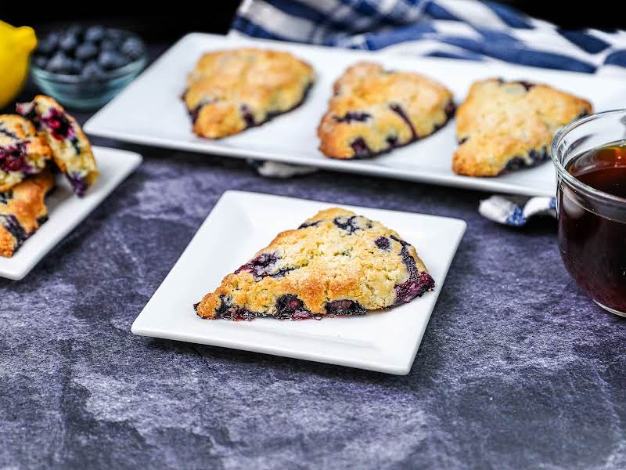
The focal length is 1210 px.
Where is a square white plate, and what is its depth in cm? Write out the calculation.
Location: (296, 337)
Edge pixels: (162, 283), (437, 292)
Size in the image = √((437 − 162)² + (292 − 283)²) = 275 px
True size ≈ 15.3 cm
Distance from the camera = focal length × true size ÷ size in the image = 1210 × 15.3 ÷ 275 = 67.3 cm
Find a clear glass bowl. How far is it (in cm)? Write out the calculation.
Location: (88, 88)
Edge pixels: (41, 91), (145, 66)
Size in the image = √((145 − 41)² + (91 − 66)²) = 107 px
True size ≈ 8.2 cm
Distance from the camera = focal length × true size ÷ size in the image = 1210 × 8.2 ÷ 107 = 92.7 cm
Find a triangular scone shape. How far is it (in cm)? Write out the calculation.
Location: (321, 273)
Edge pixels: (197, 304), (418, 257)
Size in the image = √((418 − 197)² + (304 − 257)²) = 226 px
True size ≈ 12.6 cm
Distance from the camera = focal length × true size ÷ size in the image = 1210 × 12.6 ÷ 226 = 67.5 cm
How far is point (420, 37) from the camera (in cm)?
99.3
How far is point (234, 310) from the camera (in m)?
0.669
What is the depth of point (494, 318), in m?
0.689
